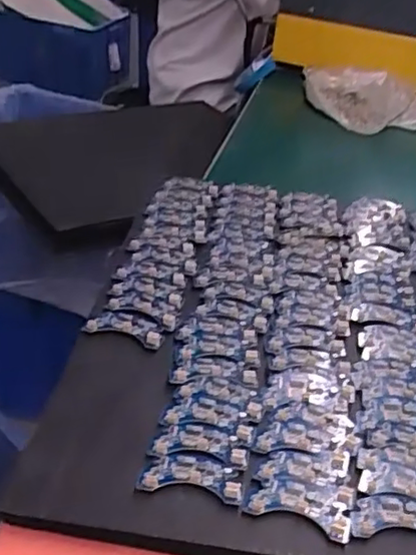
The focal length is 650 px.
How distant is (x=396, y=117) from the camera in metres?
1.047

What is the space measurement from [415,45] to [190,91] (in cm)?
65.3

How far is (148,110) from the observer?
140.0cm

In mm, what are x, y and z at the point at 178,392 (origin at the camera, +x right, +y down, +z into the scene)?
(-21, 84, 471)

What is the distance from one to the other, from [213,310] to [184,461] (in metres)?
0.175

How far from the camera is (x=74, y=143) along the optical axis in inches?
52.40

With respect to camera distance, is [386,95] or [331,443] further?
[386,95]

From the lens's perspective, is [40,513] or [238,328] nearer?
[40,513]

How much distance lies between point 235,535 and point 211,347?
0.174 meters

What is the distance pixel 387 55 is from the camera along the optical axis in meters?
1.167

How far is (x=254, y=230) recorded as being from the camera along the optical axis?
68.5 cm

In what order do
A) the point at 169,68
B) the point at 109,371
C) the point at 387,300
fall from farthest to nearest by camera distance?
the point at 169,68 → the point at 387,300 → the point at 109,371

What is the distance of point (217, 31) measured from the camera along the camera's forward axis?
1.650 metres

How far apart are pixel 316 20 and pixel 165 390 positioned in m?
0.887

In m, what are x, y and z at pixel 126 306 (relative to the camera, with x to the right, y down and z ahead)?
(-0.069, 0.026, 0.560)

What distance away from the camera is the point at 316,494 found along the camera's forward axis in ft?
1.301

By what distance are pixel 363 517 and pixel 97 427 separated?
0.185m

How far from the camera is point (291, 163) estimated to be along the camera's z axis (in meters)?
1.073

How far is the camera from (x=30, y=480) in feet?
1.285

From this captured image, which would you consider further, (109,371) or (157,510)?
(109,371)

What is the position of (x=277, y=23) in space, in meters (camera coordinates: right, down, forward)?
(0.120, -0.429, 1.183)

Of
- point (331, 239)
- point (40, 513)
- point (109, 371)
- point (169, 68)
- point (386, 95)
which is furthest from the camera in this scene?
point (169, 68)

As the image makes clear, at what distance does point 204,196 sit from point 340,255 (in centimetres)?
16.8
